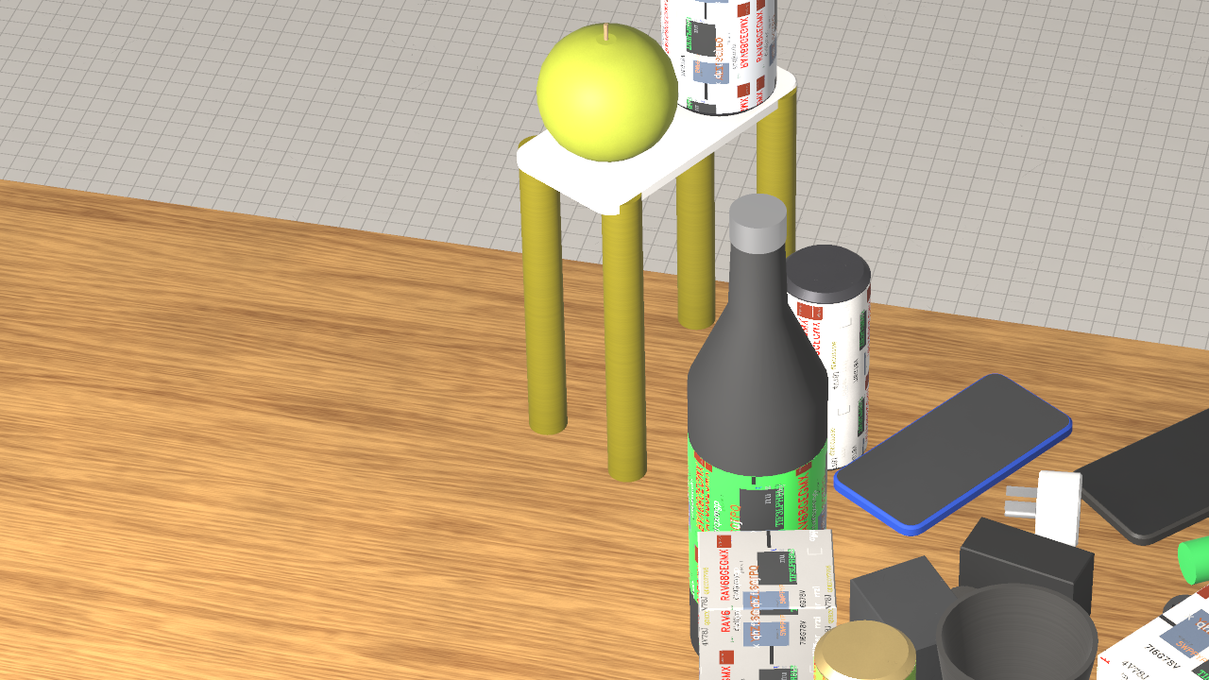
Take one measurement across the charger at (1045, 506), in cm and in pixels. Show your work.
Real size ≈ 4.4 cm
Edge pixels: (1005, 504), (1079, 509)
Size in pixels = √((1079 − 1005)² + (509 − 504)²) = 74 px
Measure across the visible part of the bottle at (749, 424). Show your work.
Real size ≈ 7.4 cm
Edge pixels: (688, 424), (826, 424)
Size in pixels = 826 − 688 = 138 px
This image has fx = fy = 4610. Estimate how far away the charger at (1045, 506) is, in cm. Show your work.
Depth = focal length × real size ÷ size in pixels = 4610 × 4.4 ÷ 74 = 274.1 cm
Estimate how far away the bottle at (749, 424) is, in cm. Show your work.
Depth = focal length × real size ÷ size in pixels = 4610 × 7.4 ÷ 138 = 247.2 cm
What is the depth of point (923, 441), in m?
2.71
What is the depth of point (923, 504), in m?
2.67
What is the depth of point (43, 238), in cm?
289.3
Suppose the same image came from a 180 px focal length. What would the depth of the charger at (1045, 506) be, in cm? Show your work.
Depth = focal length × real size ÷ size in pixels = 180 × 4.4 ÷ 74 = 10.7 cm
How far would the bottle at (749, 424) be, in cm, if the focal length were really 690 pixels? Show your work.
Depth = focal length × real size ÷ size in pixels = 690 × 7.4 ÷ 138 = 37.0 cm
